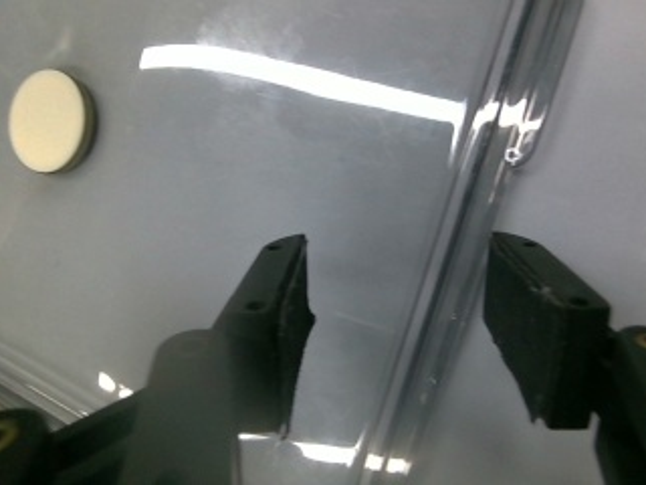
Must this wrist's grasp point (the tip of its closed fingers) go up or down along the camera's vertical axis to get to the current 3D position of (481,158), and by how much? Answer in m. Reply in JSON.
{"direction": "up", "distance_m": 0.027}

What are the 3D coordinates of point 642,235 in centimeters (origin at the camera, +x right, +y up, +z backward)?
(7.2, 0.2, -9.2)

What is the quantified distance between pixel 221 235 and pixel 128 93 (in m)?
0.058

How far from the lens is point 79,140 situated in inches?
5.98

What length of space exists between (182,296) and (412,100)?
90 millimetres

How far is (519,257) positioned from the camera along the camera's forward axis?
0.257ft

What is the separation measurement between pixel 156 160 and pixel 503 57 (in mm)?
107

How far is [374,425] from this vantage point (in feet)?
0.395

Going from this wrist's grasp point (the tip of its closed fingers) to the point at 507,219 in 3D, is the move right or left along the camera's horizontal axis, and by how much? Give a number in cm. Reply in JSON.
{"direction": "right", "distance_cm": 2.5}

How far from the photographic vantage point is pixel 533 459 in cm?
10.4

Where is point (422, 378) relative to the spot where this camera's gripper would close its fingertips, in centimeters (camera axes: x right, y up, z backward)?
(0.8, -3.0, -0.3)

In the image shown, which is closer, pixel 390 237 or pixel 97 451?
pixel 97 451

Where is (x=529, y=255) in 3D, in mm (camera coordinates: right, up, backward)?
(38, -2, -78)

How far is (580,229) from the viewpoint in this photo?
0.097 metres

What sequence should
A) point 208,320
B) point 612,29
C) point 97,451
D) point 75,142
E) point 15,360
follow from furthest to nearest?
1. point 15,360
2. point 75,142
3. point 208,320
4. point 612,29
5. point 97,451

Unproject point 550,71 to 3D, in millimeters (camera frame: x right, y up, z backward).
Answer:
(53, 40, -97)

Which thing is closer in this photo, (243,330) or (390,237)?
(243,330)

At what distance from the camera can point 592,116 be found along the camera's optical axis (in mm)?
94

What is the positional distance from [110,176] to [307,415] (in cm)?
10.1

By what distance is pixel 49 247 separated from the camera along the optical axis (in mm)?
165

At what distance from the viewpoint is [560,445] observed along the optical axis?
98 mm

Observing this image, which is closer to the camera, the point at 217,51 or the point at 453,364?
the point at 453,364

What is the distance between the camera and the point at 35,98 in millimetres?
159

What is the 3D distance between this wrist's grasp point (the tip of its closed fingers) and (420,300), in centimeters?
1.2

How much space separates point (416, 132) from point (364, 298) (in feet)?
0.152

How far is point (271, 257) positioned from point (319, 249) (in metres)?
0.036

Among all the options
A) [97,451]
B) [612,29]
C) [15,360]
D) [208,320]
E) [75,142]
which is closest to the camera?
[97,451]
